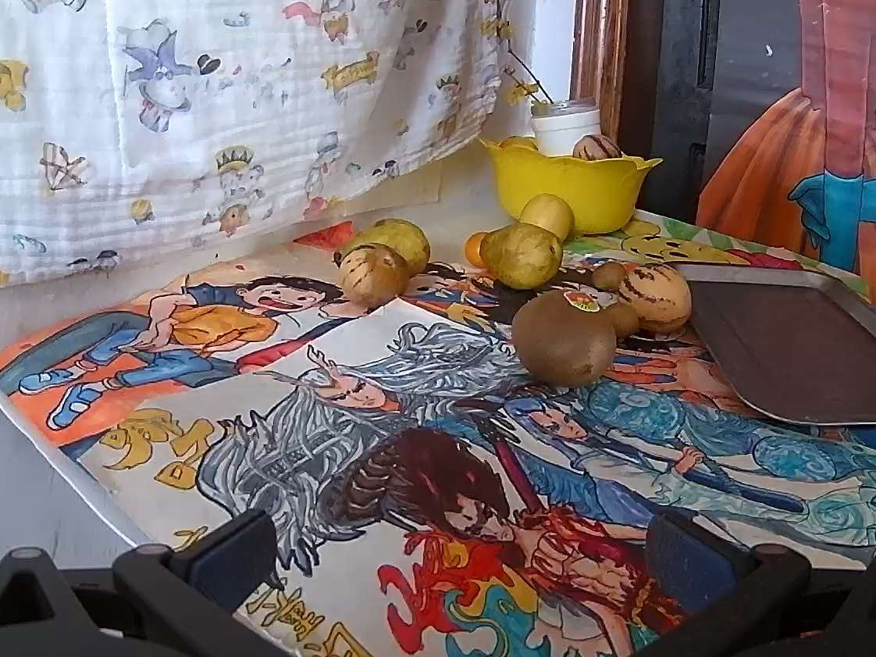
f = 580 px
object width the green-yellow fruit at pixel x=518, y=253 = 6.7 centimetres.
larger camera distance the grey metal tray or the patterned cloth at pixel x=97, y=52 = The grey metal tray.
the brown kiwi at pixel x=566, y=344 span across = 5.6 centimetres.
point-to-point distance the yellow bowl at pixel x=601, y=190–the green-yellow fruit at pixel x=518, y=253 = 21.9 centimetres.
